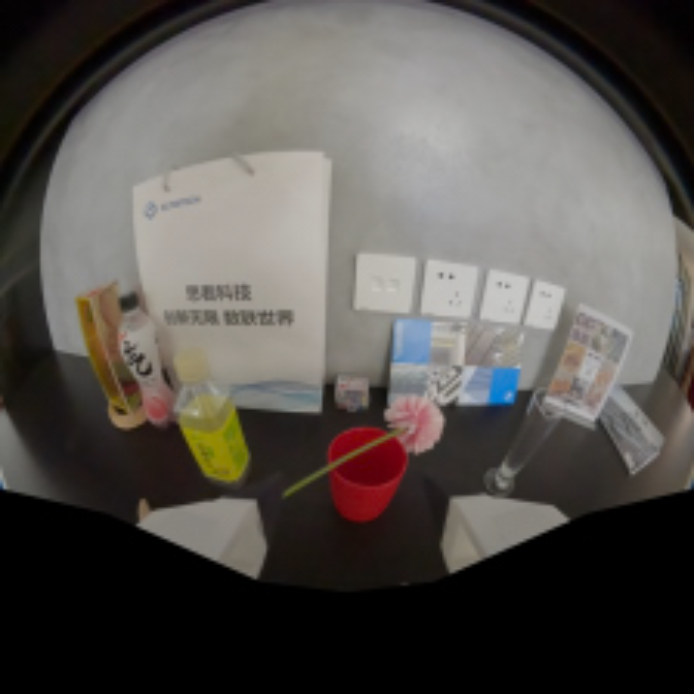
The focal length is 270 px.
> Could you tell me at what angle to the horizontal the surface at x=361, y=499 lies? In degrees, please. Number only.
84
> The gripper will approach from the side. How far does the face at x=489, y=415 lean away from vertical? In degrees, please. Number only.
90
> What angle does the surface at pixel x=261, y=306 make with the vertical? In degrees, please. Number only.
4
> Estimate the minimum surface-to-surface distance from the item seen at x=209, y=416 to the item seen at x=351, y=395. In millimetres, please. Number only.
163
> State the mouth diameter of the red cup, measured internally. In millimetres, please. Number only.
69
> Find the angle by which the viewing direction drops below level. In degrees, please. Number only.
28
